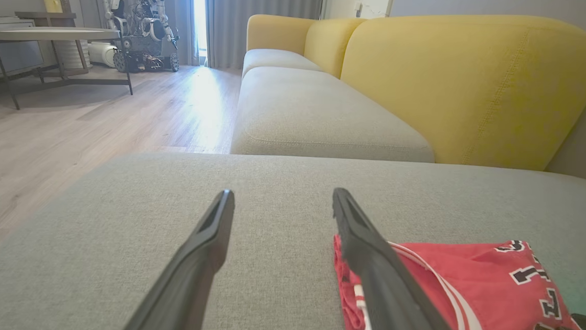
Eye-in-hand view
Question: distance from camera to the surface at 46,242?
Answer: approx. 0.239 metres

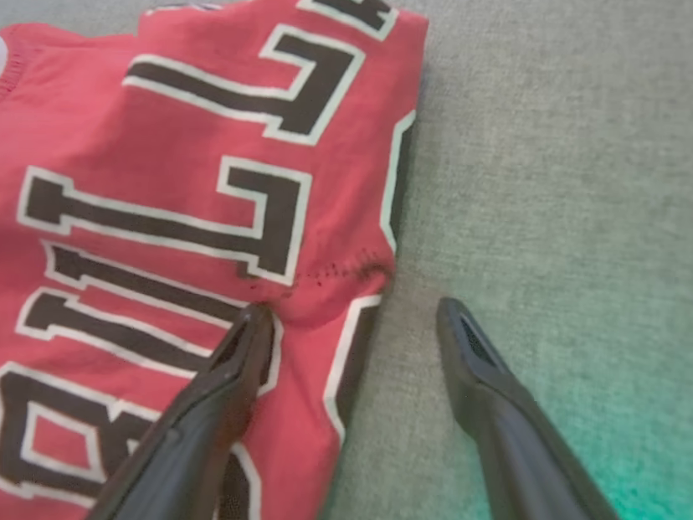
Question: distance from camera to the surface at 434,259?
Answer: approx. 0.098 metres

